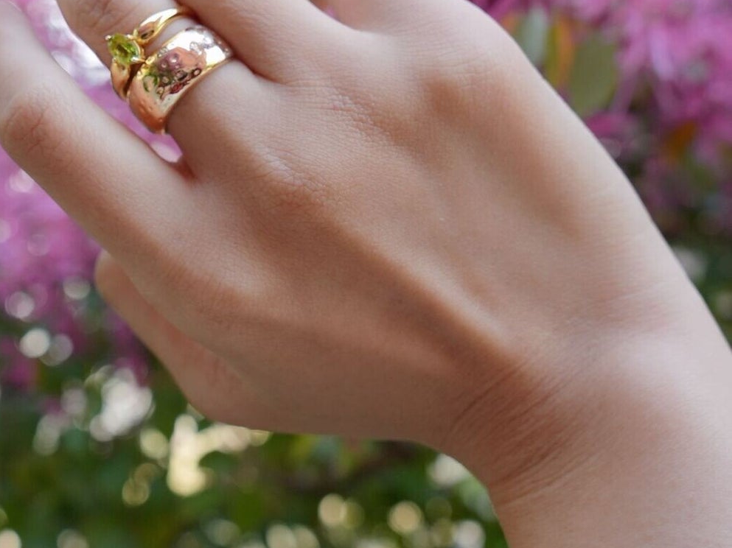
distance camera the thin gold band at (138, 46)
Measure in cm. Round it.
25 centimetres, roughly.
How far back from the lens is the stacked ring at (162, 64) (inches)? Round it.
Looks like 10 inches.
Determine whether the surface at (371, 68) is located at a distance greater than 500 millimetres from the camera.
No.
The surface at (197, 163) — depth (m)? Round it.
0.25 metres from the camera.
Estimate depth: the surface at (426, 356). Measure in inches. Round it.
Maybe 10 inches.
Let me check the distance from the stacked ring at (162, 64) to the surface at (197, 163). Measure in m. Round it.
Roughly 0.02 metres.
